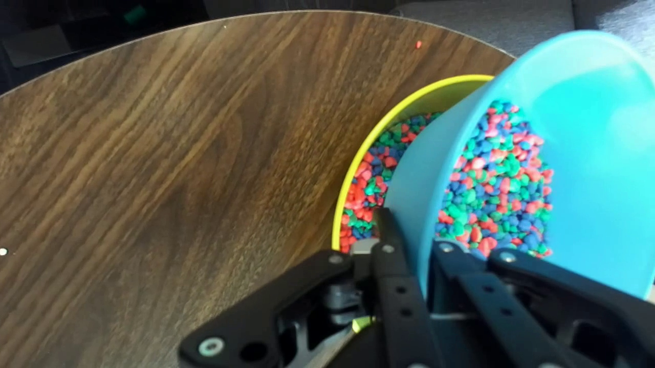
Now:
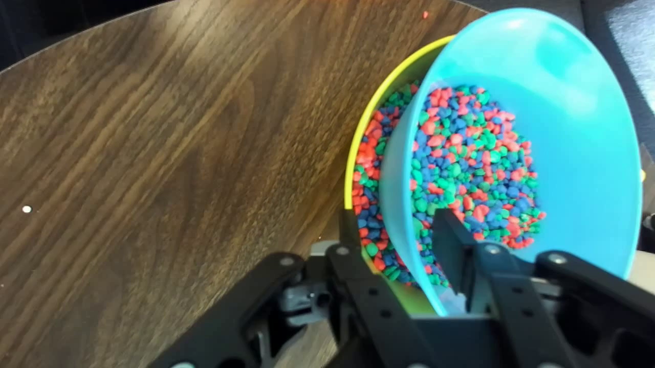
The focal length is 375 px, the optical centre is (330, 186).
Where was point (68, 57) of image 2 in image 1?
[46, 93]
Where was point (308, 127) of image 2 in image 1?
[297, 160]
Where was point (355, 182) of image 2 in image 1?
[343, 224]
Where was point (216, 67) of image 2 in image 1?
[203, 101]
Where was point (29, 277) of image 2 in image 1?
[5, 320]
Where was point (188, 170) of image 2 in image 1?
[172, 207]
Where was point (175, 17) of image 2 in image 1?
[160, 50]
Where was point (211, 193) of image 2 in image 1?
[196, 229]
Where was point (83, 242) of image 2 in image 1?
[63, 282]
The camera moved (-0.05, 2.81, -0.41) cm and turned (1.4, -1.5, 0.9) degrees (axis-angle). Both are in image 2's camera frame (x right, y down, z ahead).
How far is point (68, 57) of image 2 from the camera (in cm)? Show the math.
Match in image 1: (46, 93)
Lens distortion: small
With the camera's turn undone = (46, 93) rotated by (-1.4, 1.5, -0.9) degrees = (61, 109)
Shift in y = 109 - 57 = 52 px
Pixels from centre = 109 - 186 = -77 px
Depth = (focal length * move down - pixels from centre * move ahead) / shift = (375 * 2.81 - (-77) * (-0.41)) / 52 = (1053.75 - 31.57) / 52 = 1022.18 / 52 = 19.7 cm
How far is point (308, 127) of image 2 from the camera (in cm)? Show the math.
Match in image 1: (297, 160)
Lens distortion: small
With the camera's turn undone = (297, 160) rotated by (-1.4, 1.5, -0.9) degrees = (307, 170)
Shift in y = 170 - 127 = 43 px
Pixels from centre = 170 - 186 = -16 px
Depth = (focal length * move down - pixels from centre * move ahead) / shift = (375 * 2.81 - (-16) * (-0.41)) / 43 = (1053.75 - 6.56) / 43 = 1047.19 / 43 = 24.4 cm
